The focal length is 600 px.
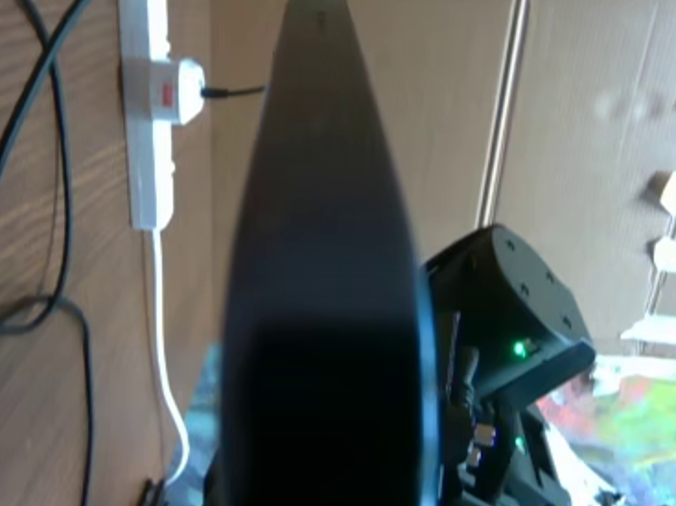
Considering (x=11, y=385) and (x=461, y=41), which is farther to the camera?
(x=461, y=41)

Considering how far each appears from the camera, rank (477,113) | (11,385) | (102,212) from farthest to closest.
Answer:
1. (477,113)
2. (102,212)
3. (11,385)

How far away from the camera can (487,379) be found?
0.830 feet

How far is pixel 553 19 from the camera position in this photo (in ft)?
2.787

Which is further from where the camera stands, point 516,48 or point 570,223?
point 570,223

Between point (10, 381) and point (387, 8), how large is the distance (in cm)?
70.7

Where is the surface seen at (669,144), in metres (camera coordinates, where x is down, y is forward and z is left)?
(-0.168, 0.929, -0.511)

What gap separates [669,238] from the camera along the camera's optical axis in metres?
0.993

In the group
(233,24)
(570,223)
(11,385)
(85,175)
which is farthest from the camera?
(570,223)

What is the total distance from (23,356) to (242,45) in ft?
2.064

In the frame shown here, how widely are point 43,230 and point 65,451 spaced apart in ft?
0.524

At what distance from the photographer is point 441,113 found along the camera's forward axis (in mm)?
898

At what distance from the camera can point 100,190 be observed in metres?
0.439

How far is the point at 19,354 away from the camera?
1.085 feet

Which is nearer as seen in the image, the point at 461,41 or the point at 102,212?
the point at 102,212

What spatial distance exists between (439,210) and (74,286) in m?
0.660

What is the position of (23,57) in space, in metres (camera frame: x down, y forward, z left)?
(-0.104, 0.309, 0.167)

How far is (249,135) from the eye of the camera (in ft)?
3.008

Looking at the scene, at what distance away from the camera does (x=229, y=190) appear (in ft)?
3.108

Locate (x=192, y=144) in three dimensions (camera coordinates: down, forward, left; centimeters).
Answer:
(-13.9, 75.6, 18.6)

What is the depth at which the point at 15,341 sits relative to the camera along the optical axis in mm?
325

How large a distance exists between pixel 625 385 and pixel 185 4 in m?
0.983

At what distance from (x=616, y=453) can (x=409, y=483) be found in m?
1.305
